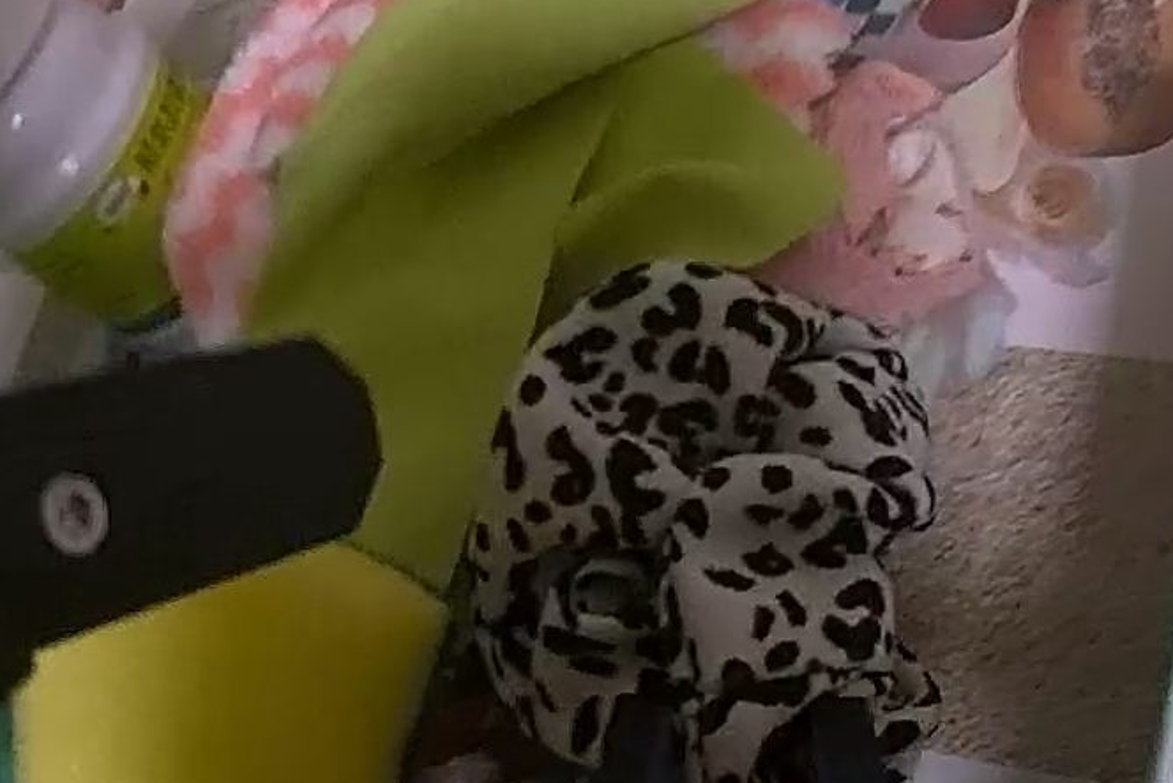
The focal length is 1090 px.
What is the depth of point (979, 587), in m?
0.160
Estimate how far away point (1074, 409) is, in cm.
16.5
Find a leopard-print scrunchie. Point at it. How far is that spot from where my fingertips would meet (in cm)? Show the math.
Where the fingertips would meet: pixel (733, 740), depth ≈ 12.9 cm
Leopard-print scrunchie: pixel (709, 451), depth ≈ 13.2 cm
Ahead = object depth − fingertip depth = 13.2 − 12.9 = 0.3 cm
Right of the fingertips ≈ -0.3 cm
Down from the fingertips ≈ -3.5 cm
Straight-line distance = √(ahead² + right² + down²) = √(0.3² + (-0.3)² + (-3.5)²) = 3.5 cm
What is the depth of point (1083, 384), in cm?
16.6
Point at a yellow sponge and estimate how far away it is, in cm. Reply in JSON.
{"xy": [209, 755], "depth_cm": 11.6}
